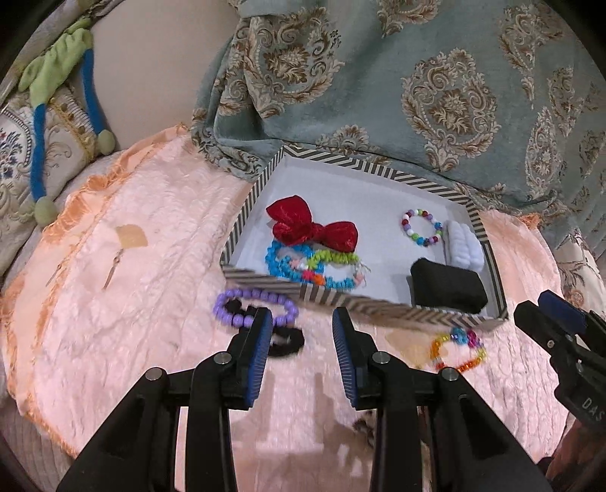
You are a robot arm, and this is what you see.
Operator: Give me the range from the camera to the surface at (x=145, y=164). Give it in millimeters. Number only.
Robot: 329
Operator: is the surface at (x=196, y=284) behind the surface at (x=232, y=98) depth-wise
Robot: no
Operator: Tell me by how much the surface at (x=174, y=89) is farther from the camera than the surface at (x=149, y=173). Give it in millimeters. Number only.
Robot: 51
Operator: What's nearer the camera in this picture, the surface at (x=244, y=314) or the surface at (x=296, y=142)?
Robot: surface at (x=244, y=314)
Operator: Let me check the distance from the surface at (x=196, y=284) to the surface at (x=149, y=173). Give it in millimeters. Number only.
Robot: 251
